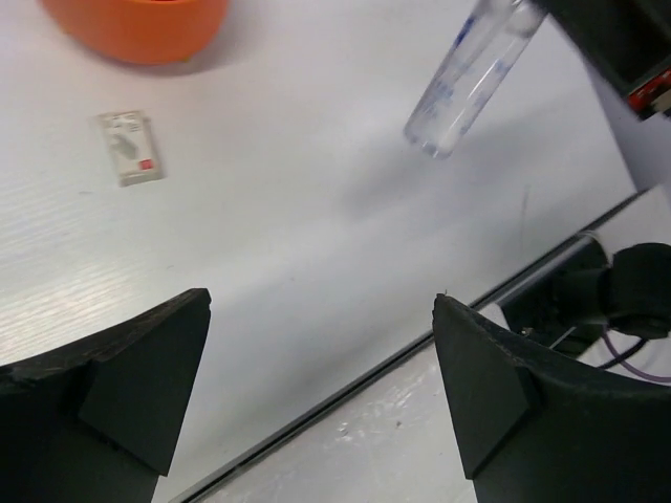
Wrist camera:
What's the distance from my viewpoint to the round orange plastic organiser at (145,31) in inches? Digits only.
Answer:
11.1
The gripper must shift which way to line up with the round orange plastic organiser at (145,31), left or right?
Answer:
left
